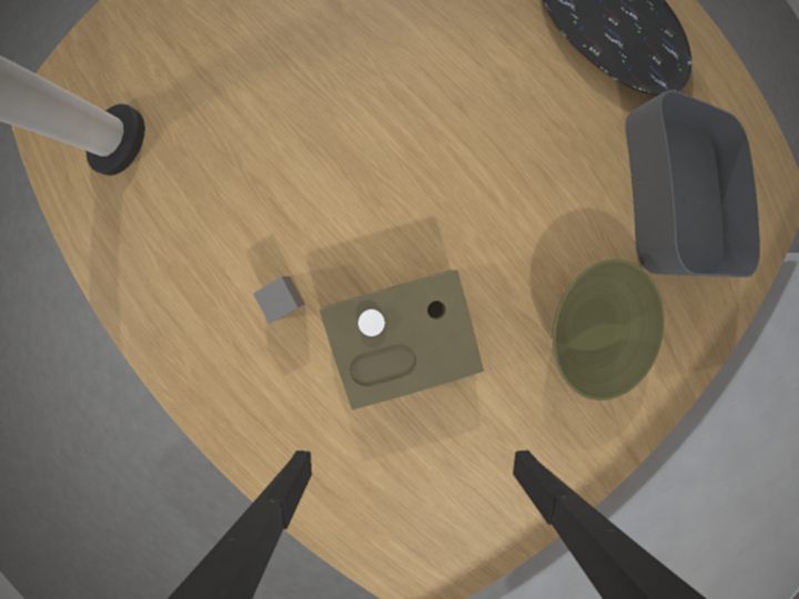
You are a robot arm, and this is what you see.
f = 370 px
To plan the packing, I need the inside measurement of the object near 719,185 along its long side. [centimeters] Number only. 21
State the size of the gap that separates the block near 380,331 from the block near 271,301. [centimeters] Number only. 2
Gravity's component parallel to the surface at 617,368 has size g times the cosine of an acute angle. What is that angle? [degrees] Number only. 44
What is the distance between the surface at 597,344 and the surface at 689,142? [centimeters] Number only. 32
